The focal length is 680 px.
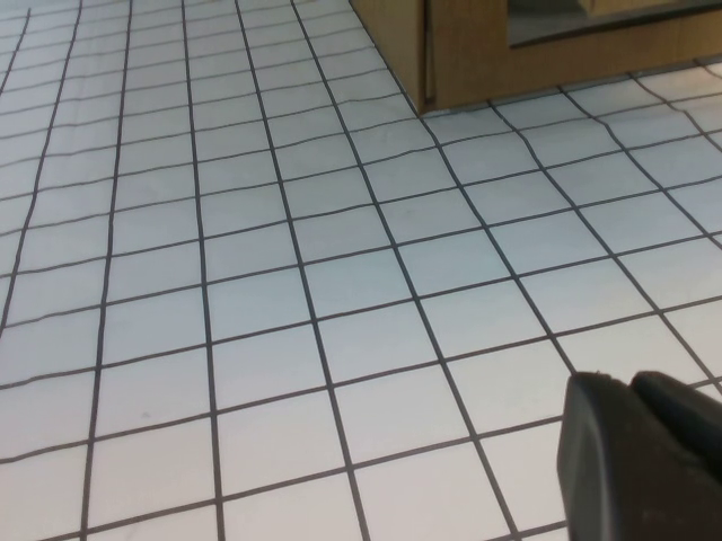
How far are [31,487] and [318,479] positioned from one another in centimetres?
10.5

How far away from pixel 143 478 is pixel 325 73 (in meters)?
0.31

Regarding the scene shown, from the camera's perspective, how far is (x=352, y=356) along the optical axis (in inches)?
11.05

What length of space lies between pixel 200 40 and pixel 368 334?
34.5 cm

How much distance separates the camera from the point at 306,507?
0.765 feet

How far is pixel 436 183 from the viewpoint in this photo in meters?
0.36

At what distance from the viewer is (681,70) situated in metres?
0.42

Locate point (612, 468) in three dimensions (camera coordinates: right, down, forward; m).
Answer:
(0.031, 0.024, 0.086)

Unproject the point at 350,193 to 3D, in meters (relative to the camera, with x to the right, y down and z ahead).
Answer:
(-0.007, -0.045, 0.365)

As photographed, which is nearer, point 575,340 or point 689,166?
point 575,340

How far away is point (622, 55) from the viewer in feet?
1.35

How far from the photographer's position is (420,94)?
40.7 centimetres

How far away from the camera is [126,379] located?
0.28 metres

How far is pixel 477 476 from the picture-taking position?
0.773 feet

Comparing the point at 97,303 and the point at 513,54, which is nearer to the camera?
the point at 97,303

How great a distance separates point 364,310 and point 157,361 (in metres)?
0.09

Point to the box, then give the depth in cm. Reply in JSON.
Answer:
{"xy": [474, 56], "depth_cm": 39.0}

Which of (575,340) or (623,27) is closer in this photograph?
(575,340)
